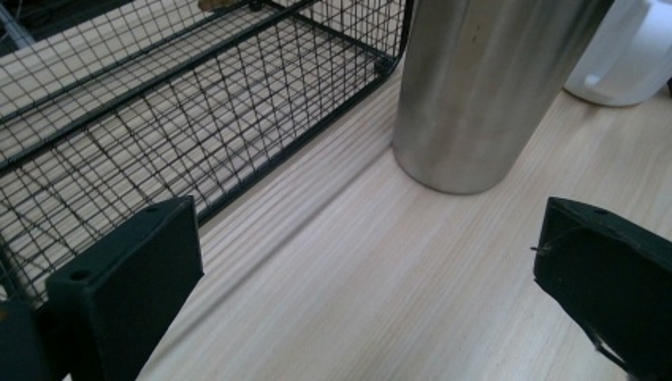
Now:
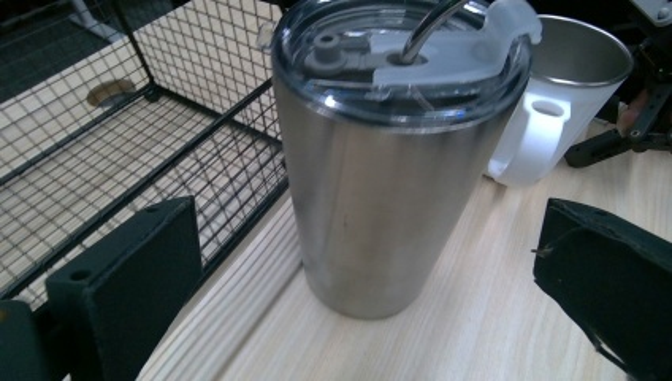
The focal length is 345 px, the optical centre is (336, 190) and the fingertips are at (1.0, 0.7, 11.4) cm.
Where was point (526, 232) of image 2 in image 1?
[617, 148]
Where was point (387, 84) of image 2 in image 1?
out of view
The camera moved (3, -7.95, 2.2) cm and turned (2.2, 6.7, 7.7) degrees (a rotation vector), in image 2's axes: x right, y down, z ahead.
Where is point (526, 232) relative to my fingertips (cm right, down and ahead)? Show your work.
Match in image 1: (617, 148)
Lens distortion: small
Without the rotation = (617, 148) rotated by (-2.2, -6.7, -7.7) degrees = (548, 133)
Disparity in y = 133 - 232 = -99 px
Pixels from centre = 133 - 190 = -57 px
Depth = (focal length * move down - pixels from centre * move ahead) / disparity = (345 * (-7.95) - (-57) * 2.2) / (-99) = (-2742.75 - (-125.4)) / (-99) = -2617.35 / (-99) = 26.4 cm
Right of the camera ≈ 14.7 cm
Down from the camera ≈ 3.2 cm
From the fingertips = (right, down, depth) - fingertips = (14.7, 3.2, 26.4) - (1.0, 0.7, 11.4) = (13.7, 2.5, 15.0) cm
Would the fingertips close on that exact spot? no
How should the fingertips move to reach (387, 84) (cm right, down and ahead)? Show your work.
Match in image 1: out of view, so can't triangulate
Depth ≈ 11.3 cm
Right of the camera = (x - centre x) * depth / focal length = (387 - 336) * 11.3 / 345 = 1.7 cm
Down from the camera = (y - centre y) * depth / focal length = (84 - 190) * 11.3 / 345 = -3.5 cm
From the fingertips = (right, down, depth) - fingertips = (1.7, -3.5, 11.3) - (1.0, 0.7, 11.4) = (0.7, -4.2, -0.1) cm
Would the fingertips close on that exact spot? no
